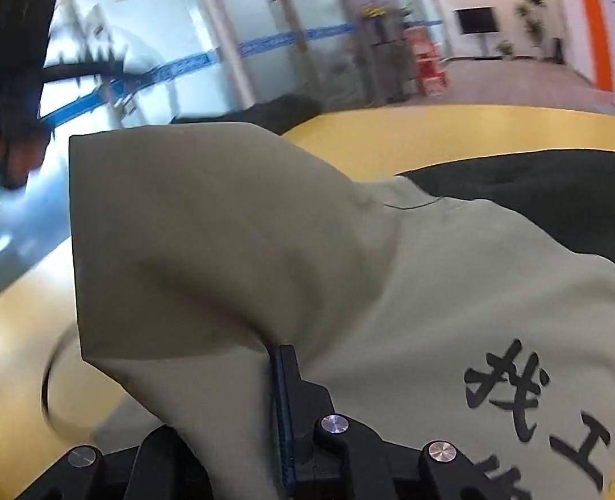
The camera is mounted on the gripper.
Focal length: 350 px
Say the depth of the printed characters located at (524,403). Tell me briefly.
About 13.2 cm.

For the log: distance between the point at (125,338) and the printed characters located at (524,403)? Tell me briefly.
17.0 cm or so.

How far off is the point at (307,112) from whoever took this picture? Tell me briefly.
104.6 cm or so.

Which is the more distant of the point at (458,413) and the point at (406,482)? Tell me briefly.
I think the point at (458,413).

